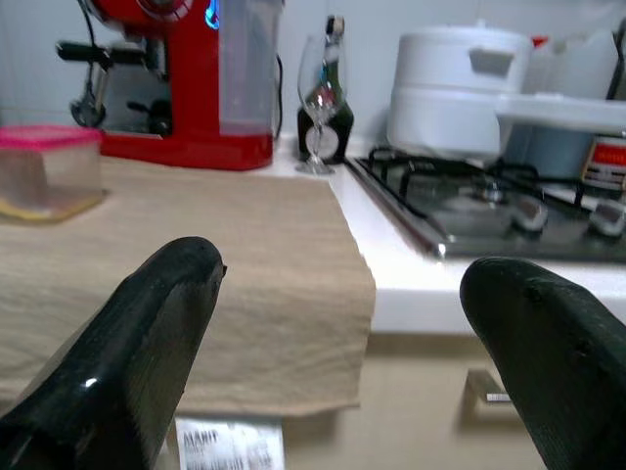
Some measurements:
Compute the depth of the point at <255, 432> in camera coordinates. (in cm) 29.1 cm
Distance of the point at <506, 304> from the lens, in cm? 8.5 cm
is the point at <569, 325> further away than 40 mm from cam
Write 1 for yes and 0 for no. 1
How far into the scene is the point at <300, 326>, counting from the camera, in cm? 25.5 cm
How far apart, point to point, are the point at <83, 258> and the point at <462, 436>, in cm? 32.3 cm
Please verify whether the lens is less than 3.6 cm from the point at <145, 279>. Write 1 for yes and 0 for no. 0
